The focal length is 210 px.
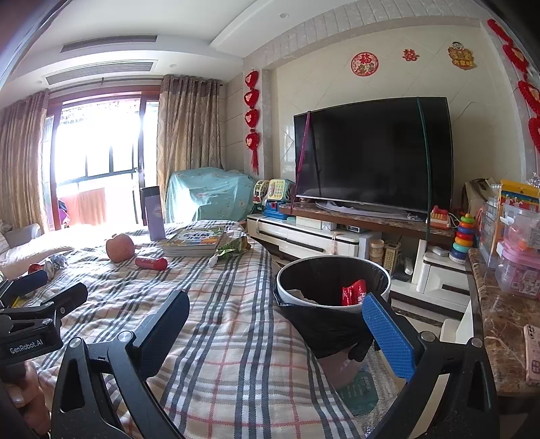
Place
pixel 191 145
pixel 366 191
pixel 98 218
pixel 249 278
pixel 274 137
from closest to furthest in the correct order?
pixel 249 278 < pixel 366 191 < pixel 274 137 < pixel 191 145 < pixel 98 218

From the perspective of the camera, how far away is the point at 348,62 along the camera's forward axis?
3.988 feet

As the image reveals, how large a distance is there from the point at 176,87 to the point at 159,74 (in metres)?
0.343

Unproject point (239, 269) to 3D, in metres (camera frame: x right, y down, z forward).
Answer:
(-0.075, 0.079, 0.434)

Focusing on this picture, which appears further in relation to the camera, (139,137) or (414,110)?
(139,137)

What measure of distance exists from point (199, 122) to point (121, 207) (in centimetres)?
223.4

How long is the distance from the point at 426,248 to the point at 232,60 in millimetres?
2821

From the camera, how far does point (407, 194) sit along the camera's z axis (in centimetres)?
103.8

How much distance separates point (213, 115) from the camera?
8.324 feet

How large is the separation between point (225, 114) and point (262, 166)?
4.331ft

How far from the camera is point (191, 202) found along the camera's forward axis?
1866mm

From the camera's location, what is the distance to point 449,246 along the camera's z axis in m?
0.808

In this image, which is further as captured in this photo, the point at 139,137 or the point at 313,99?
the point at 139,137

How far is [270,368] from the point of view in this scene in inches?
7.48

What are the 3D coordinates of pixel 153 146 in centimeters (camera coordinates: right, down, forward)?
(-156.7, -110.7, 220.4)

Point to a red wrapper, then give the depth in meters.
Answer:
[353, 292], 0.323 meters

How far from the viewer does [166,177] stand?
2289 mm

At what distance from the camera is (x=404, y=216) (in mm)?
1081
